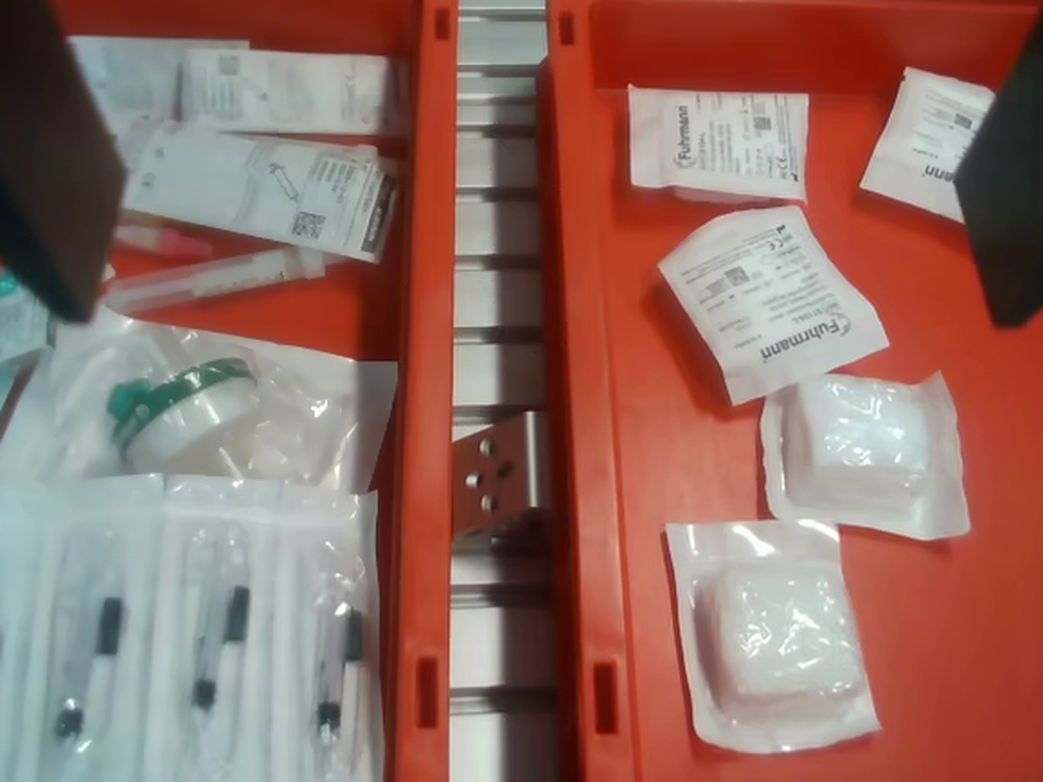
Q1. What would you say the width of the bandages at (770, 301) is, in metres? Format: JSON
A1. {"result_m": 0.069}

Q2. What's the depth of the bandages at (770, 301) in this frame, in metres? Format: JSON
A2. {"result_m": 0.472}

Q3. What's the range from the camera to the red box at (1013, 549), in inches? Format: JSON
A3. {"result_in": 17.8}

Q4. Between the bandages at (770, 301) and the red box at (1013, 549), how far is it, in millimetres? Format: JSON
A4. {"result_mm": 140}

